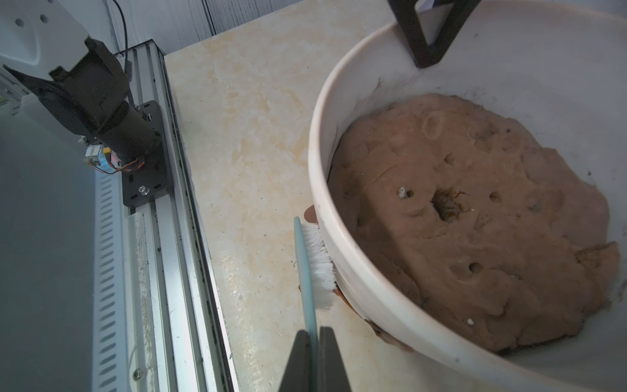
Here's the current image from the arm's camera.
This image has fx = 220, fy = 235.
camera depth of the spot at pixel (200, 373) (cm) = 22.9
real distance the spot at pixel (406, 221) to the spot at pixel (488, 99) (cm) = 13.0
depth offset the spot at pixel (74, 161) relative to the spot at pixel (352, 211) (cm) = 22.4
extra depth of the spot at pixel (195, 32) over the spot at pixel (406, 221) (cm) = 38.9
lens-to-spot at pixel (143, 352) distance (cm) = 24.3
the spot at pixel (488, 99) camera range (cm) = 17.9
